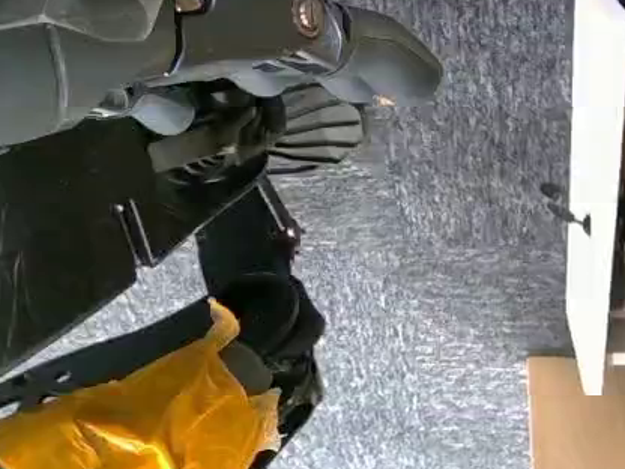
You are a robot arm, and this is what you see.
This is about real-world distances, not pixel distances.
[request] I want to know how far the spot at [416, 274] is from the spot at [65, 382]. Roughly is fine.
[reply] 59 cm.
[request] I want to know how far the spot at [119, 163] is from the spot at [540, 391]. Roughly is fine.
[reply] 75 cm.
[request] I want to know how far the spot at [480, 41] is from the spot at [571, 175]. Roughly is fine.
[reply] 19 cm.
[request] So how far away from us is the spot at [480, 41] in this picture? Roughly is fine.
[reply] 70 cm.
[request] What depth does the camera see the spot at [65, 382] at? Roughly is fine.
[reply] 37 cm.
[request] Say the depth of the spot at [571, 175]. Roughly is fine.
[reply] 75 cm.
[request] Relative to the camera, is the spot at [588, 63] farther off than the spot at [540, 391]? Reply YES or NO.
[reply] NO.
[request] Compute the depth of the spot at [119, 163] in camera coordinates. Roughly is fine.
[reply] 27 cm.
